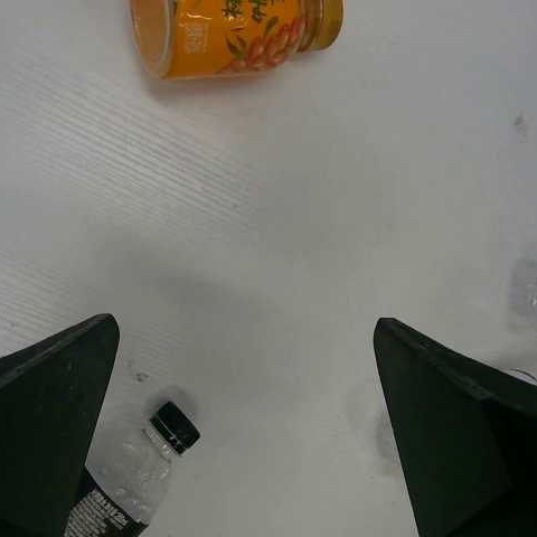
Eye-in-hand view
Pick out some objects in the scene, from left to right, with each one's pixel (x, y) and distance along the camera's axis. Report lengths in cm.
bottle with black cap: [126, 477]; 25.4 cm
orange jar: [175, 38]; 20.6 cm

